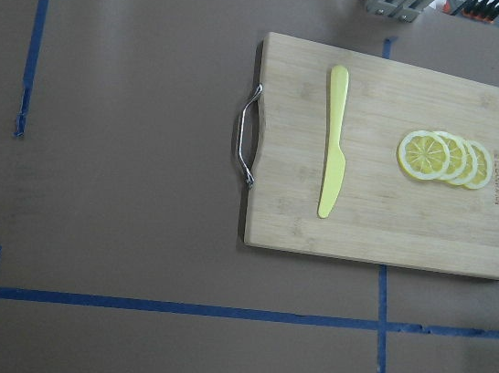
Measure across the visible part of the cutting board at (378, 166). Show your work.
Actual size ≈ 24.2 cm
Edge pixels: (365, 262), (393, 61)
Size in the image = √((393 − 365)² + (262 − 61)²) = 203 px
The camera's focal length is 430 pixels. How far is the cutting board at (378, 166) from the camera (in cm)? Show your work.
Distance from the camera = focal length × actual size / size in the image = 430 × 24.2 / 203 = 51.3 cm
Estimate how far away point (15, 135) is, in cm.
41.0
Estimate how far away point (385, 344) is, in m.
0.460
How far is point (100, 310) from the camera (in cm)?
40.1
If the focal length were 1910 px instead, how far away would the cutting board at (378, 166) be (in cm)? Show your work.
Distance from the camera = focal length × actual size / size in the image = 1910 × 24.2 / 203 = 227.7 cm
